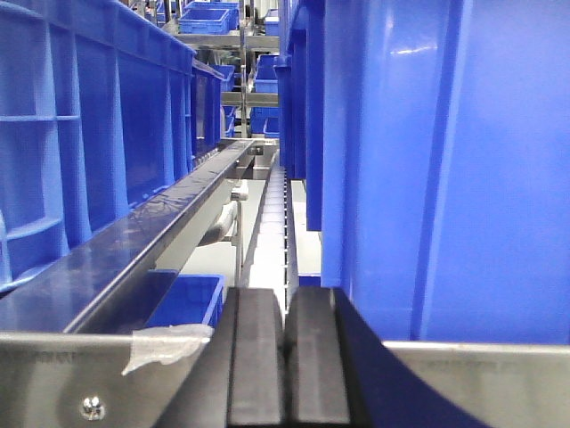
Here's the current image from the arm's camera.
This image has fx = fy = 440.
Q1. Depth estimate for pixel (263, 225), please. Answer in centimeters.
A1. Roughly 42.6 cm.

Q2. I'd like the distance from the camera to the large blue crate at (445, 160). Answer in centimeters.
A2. It's roughly 17.1 cm from the lens.

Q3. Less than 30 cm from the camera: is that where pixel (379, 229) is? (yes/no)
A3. yes

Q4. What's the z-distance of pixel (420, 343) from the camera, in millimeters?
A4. Depth: 176 mm.

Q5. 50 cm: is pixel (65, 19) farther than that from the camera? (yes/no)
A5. no

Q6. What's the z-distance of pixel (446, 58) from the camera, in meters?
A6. Somewhere near 0.162 m.

